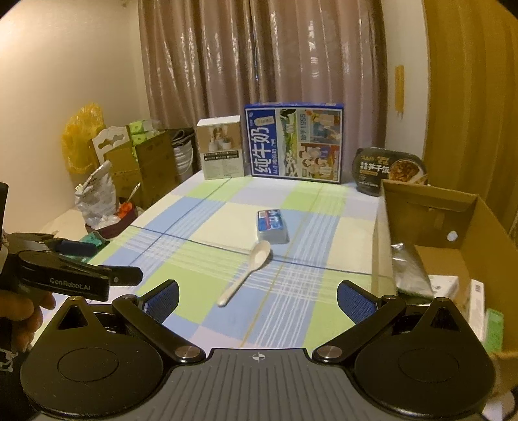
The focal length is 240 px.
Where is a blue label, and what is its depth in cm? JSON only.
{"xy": [272, 225], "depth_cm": 46.8}
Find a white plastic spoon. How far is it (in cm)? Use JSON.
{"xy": [252, 267], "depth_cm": 41.9}
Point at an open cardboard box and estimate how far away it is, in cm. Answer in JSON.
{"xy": [453, 233], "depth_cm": 36.8}
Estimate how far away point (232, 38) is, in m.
1.26
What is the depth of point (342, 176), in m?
0.71
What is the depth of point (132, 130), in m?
1.37
